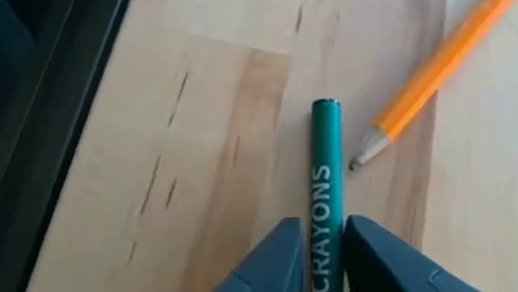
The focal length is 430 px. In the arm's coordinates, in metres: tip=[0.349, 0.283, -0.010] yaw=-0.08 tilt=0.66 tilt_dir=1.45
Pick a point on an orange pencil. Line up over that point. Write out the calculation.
Orange pencil: at (466, 31)
Where the gripper would land: (323, 233)
Offset right in the picture ≈ 0.034 m
Offset up in the picture ≈ 0.047 m
Picture right, in the arm's axes = (cos(yaw), sin(yaw)) = (cos(-0.08), sin(-0.08)) = (0.997, -0.080)
Picture up, in the arm's axes = (-sin(yaw), cos(yaw)) = (0.080, 0.997)
Move = offset right × picture right + offset up × picture up = 0.034 × (0.997, -0.080) + 0.047 × (0.080, 0.997) = (0.038, 0.044) m
New position = tip + move = (0.349, 0.283) + (0.038, 0.044) = (0.387, 0.327) m
Length of the move = √(0.038² + 0.044²) = 0.058 m
Already lined up (within 0.02 m)? 0.058 ≥ 0.02, so no
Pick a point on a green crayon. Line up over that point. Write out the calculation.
Green crayon: at (325, 187)
Where the gripper would land: (323, 233)
Offset right in the picture ≈ -0.002 m
Offset up in the picture ≈ 0.006 m
Picture right, in the arm's axes = (cos(yaw), sin(yaw)) = (cos(-0.08), sin(-0.08)) = (0.997, -0.080)
Picture up, in the arm's axes = (-sin(yaw), cos(yaw)) = (0.080, 0.997)
Move = offset right × picture right + offset up × picture up = -0.002 × (0.997, -0.080) + 0.006 × (0.080, 0.997) = (-0.002, 0.006) m
New position = tip + move = (0.349, 0.283) + (-0.002, 0.006) = (0.347, 0.289) m
Length of the move = √((-0.002)² + 0.006²) = 0.006 m
Already lined up (within 0.02 m)? 0.006 < 0.02, so yes
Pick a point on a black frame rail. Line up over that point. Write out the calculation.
Black frame rail: at (75, 119)
Where the gripper would land: (323, 233)
Offset right in the picture ≈ -0.058 m
Offset up in the picture ≈ 0.022 m
Picture right, in the arm's axes = (cos(yaw), sin(yaw)) = (cos(-0.08), sin(-0.08)) = (0.997, -0.080)
Picture up, in the arm's axes = (-sin(yaw), cos(yaw)) = (0.080, 0.997)
Move = offset right × picture right + offset up × picture up = -0.058 × (0.997, -0.080) + 0.022 × (0.080, 0.997) = (-0.056, 0.027) m
New position = tip + move = (0.349, 0.283) + (-0.056, 0.027) = (0.293, 0.310) m
Length of the move = √((-0.056)² + 0.027²) = 0.062 m
Already lined up (within 0.02 m)? 0.062 ≥ 0.02, so no
